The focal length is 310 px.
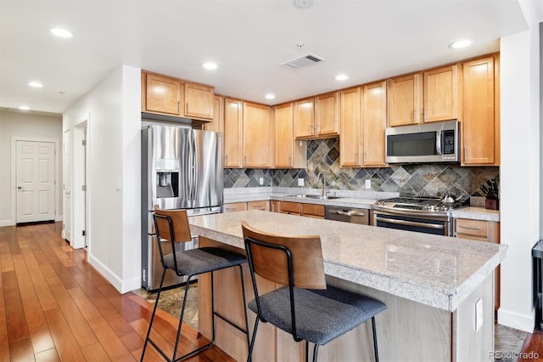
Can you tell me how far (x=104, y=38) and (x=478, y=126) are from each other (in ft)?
11.3

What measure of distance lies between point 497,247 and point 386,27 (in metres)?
1.81

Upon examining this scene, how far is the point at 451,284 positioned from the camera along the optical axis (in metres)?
0.93

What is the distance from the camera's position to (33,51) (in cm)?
287

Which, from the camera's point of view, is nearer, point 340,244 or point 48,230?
point 340,244

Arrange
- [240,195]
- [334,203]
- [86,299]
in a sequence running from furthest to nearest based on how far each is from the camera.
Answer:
[240,195]
[334,203]
[86,299]

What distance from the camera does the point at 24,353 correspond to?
7.08 feet

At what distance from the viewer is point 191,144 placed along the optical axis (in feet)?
11.6

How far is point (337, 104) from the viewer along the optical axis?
4168 millimetres

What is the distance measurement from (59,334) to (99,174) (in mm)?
1998

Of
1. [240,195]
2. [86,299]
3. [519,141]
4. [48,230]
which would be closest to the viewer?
[519,141]

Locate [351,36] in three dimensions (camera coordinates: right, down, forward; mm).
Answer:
(664, -1190, 2561)

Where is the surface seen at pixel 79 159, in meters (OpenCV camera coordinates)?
(-3.10, -0.35, 5.00)

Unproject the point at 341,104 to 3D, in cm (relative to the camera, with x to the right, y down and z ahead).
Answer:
(93, -102, 412)

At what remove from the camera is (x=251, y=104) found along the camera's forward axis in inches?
190

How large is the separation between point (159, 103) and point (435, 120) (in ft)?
9.87

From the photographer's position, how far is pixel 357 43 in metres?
2.70

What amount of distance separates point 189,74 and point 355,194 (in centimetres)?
265

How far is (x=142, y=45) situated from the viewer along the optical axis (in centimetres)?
272

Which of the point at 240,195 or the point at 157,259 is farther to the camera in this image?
the point at 240,195

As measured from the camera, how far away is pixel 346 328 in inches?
43.6

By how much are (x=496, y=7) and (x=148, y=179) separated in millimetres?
3237

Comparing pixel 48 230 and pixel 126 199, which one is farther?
pixel 48 230
